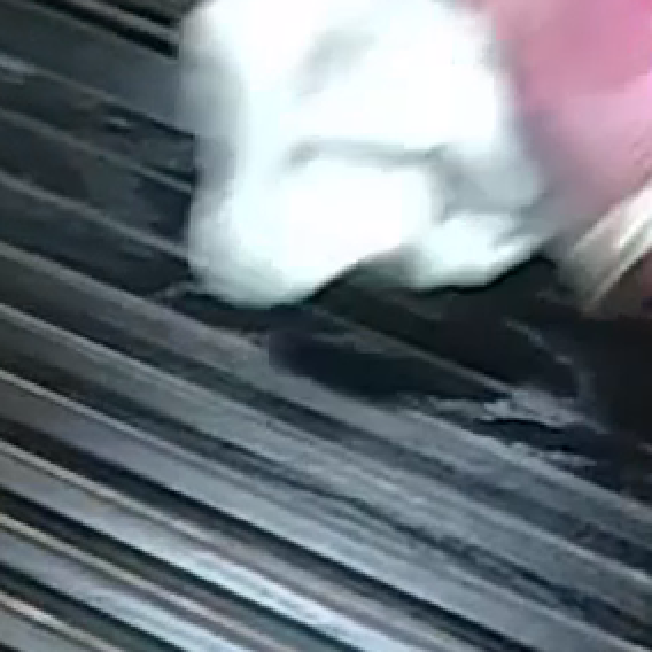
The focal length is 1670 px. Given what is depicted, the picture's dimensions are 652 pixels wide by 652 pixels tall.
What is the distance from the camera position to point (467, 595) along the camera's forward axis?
0.466m

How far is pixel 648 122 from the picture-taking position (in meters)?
0.353

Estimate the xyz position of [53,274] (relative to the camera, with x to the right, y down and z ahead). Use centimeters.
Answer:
(-8.6, -1.6, 52.3)

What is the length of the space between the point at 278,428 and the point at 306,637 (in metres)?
0.068

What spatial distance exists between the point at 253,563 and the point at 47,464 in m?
0.067

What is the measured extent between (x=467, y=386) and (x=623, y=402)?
4.8 centimetres

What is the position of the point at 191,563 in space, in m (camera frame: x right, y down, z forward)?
(-0.038, 0.066, 0.467)

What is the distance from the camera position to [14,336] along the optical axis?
50.6 cm

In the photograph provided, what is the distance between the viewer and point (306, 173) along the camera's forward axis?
1.341 ft

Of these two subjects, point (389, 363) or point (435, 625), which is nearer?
point (435, 625)

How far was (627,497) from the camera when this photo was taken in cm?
49.6

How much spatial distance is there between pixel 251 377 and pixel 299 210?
0.370 ft

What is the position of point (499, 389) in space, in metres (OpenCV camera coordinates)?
(0.052, 0.019, 0.511)

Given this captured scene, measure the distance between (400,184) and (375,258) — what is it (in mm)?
20

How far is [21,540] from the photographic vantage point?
467 mm

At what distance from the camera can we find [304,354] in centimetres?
51.4

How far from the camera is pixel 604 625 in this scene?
18.43 inches

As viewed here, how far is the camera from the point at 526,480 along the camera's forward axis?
49.3cm

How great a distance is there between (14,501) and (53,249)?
0.093 metres
